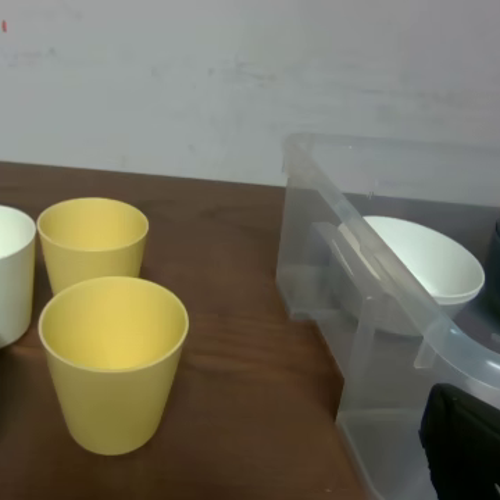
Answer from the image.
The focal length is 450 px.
A stop to keep the yellow cup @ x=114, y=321 from being dragged toward the gripper should go on which side of the yellow cup, right or left, in the camera's view?
=> right
Suppose the image is mirrored so that its left and right trade places. Is the yellow cup then on the right or left side?
=> right
Suppose a robot must pull the container @ x=438, y=185, not push it, so it ends up further off-centre in the image. Which side of the container @ x=438, y=185 should the gripper hold, right or left?
=> right
